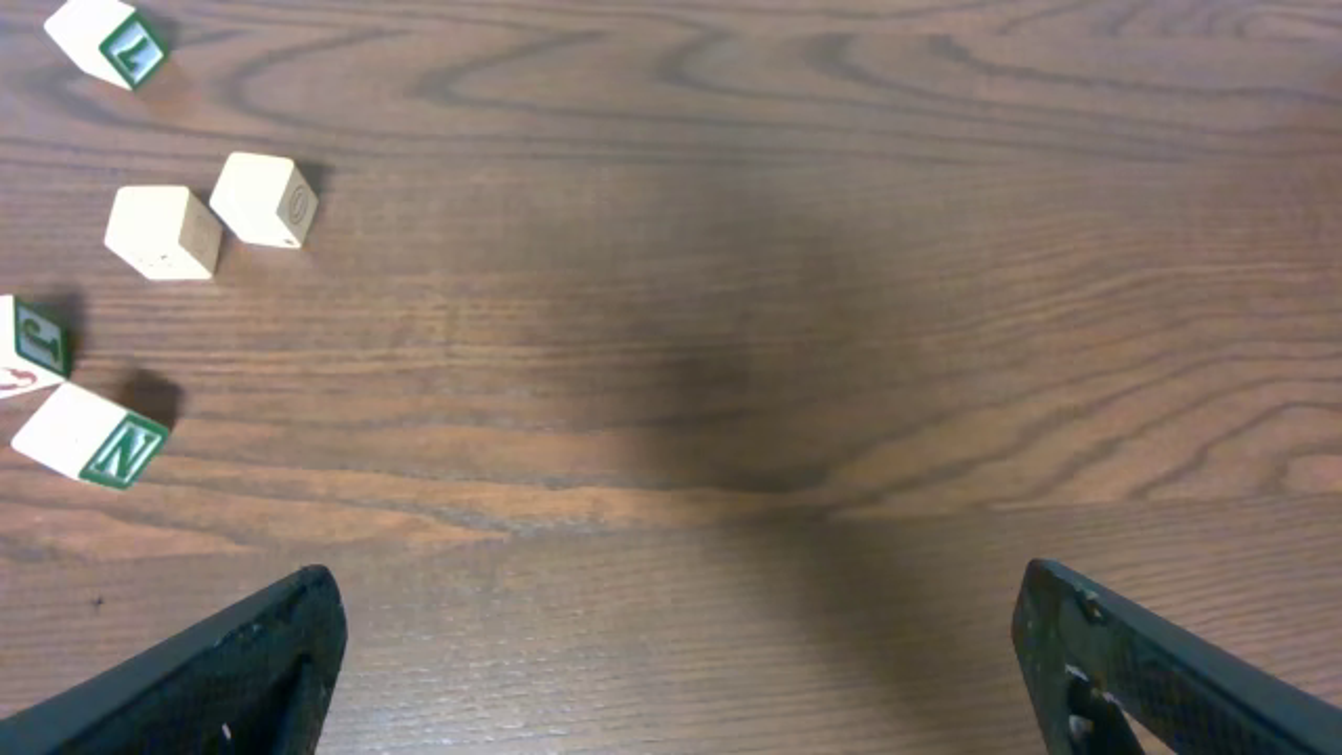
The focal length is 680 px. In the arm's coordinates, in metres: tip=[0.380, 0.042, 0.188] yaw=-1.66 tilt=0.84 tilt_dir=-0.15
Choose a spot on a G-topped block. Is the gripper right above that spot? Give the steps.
G-topped block: at (87, 437)
Spot straight below the gripper: (636, 656)
Gap right in the picture: about -0.215 m
Gap up in the picture: about 0.075 m
Picture right, in the arm's axes = (cos(yaw), sin(yaw)) = (cos(-1.66), sin(-1.66)) = (-0.089, -0.996)
Picture up, in the arm's axes = (-sin(yaw), cos(yaw)) = (0.996, -0.089)
Move = gap right * picture right + gap up * picture up = -0.215 * (-0.089, -0.996) + 0.075 * (0.996, -0.089) = (0.094, 0.207) m
Goal = tip + move = (0.380, 0.042) + (0.094, 0.207) = (0.474, 0.249) m
Length of the move = sqrt(0.094^2 + 0.207^2) = 0.227 m
Lined up (within 0.02 m)? 0.227 >= 0.02, so no
